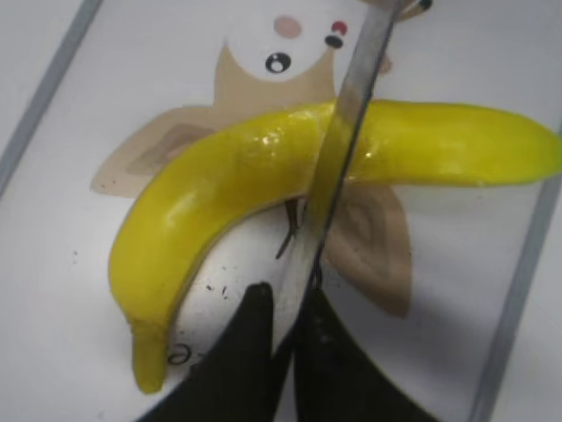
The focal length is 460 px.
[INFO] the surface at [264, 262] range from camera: 17cm
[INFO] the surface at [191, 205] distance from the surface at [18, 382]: 9cm
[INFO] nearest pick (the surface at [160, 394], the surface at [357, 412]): The surface at [357, 412]
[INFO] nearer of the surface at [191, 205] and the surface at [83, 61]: The surface at [191, 205]
